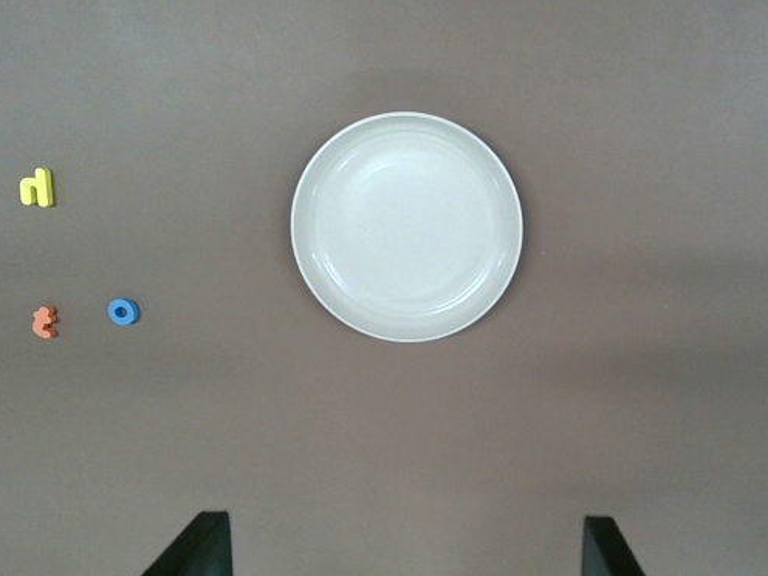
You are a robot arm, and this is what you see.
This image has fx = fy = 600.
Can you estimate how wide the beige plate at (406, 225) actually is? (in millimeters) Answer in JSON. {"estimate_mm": 199}
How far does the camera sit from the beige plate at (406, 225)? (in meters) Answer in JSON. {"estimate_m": 0.535}
